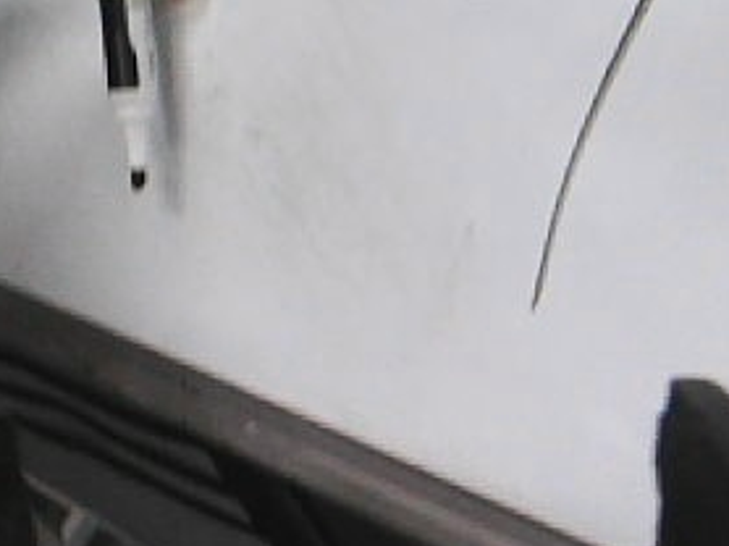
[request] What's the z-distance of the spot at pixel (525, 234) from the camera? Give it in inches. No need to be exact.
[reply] 13 in
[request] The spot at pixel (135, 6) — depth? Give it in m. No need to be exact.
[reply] 0.36 m
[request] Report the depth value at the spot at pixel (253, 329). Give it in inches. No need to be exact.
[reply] 15 in
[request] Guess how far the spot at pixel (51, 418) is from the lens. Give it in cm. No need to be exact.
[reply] 72 cm
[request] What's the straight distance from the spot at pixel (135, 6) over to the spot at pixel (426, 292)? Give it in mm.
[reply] 117 mm
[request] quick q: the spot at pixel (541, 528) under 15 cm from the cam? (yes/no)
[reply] No
